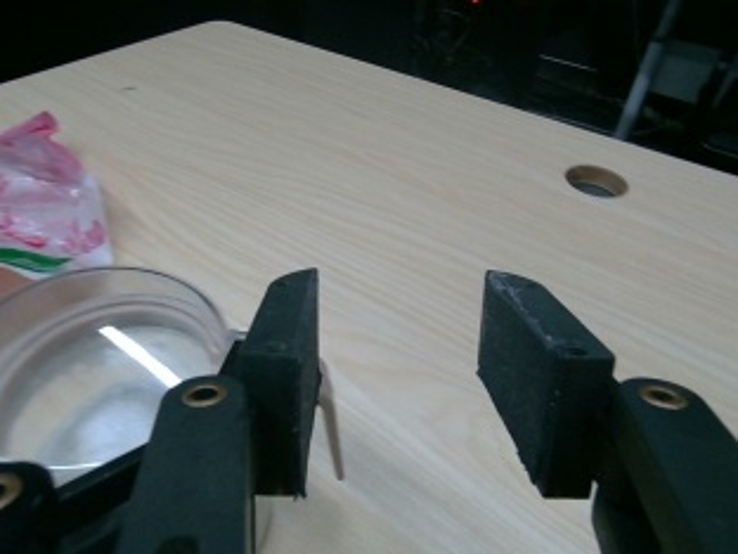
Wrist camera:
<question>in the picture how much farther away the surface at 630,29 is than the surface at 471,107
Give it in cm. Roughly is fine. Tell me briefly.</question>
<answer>Depth-wise, the surface at 630,29 exceeds the surface at 471,107 by 116 cm.</answer>
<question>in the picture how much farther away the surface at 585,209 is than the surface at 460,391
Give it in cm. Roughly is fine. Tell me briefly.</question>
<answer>Depth-wise, the surface at 585,209 exceeds the surface at 460,391 by 13 cm.</answer>
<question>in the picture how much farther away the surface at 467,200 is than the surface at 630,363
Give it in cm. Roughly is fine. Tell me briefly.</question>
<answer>Depth-wise, the surface at 467,200 exceeds the surface at 630,363 by 11 cm.</answer>
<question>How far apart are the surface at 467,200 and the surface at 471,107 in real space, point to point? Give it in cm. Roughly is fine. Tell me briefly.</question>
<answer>The estimated distance from the surface at 471,107 to the surface at 467,200 is 17 cm.</answer>
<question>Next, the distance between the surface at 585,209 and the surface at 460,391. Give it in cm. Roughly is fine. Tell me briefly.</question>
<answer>Measured point to point, the surface at 585,209 and the surface at 460,391 are 20 cm apart.</answer>
